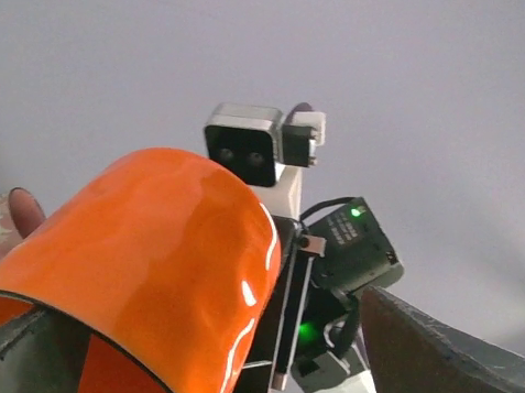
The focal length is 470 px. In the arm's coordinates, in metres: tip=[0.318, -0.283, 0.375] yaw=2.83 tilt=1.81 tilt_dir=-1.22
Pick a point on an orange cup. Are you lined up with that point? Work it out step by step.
Orange cup: pixel (151, 259)
Going straight down, the gripper lands at: (225, 295)
Offset right in the image ≈ -0.022 m
Offset up in the image ≈ -0.017 m, ignoring height (the point only appears above the landing spot because of the viewpoint)
Image right, in the arm's axes = (cos(yaw), sin(yaw)) = (cos(2.83), sin(2.83)) = (-0.952, 0.307)
Image up, in the arm's axes = (-sin(yaw), cos(yaw)) = (-0.307, -0.952)
Move = offset right · image right + offset up · image up = -0.022 · (-0.952, 0.307) + (-0.017) · (-0.307, -0.952) = (0.026, 0.009) m
Goal = tip + move = (0.318, -0.283) + (0.026, 0.009) = (0.344, -0.274) m
Distance to move = √(0.026² + 0.009²) = 0.028 m
Lined up (within 0.02 m)? 0.028 ≥ 0.02, so no
